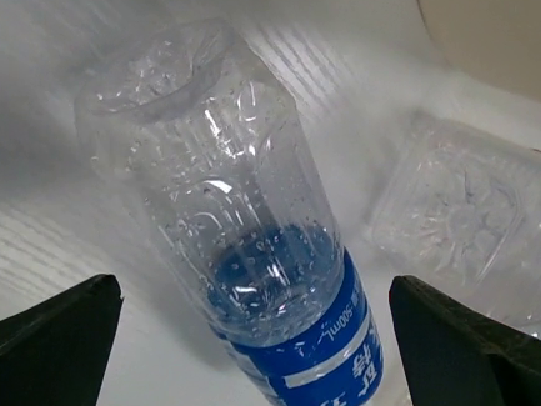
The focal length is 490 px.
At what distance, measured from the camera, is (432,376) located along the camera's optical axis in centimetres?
10.8

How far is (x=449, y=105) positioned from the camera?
0.795 feet

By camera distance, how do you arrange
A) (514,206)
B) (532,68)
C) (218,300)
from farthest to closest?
(514,206) → (532,68) → (218,300)

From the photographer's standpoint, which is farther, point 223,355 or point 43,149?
point 223,355

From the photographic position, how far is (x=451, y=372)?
96 mm

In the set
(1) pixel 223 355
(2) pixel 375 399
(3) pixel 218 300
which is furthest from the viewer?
(2) pixel 375 399

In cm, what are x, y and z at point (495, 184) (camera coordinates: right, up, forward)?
(9.7, 0.8, 21.1)

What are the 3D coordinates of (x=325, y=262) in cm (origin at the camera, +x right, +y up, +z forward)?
(2.0, -2.2, 17.5)

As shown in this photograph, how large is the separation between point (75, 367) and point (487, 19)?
0.181m

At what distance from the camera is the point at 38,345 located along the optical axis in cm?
9.7

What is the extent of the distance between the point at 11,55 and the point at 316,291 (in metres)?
0.122

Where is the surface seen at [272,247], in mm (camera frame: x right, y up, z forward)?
(1, -15, 161)

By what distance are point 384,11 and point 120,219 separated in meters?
0.134

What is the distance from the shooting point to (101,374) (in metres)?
0.133

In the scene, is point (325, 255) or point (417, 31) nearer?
point (325, 255)

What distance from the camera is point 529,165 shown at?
206 millimetres

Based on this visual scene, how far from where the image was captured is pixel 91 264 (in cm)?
18.6

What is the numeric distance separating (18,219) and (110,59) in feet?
0.206

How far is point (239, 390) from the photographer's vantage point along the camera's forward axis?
0.256 metres

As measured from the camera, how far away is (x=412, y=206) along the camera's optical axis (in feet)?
0.796

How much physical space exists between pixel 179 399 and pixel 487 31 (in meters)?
0.213

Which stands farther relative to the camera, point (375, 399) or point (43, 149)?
point (375, 399)

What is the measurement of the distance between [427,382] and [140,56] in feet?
0.432
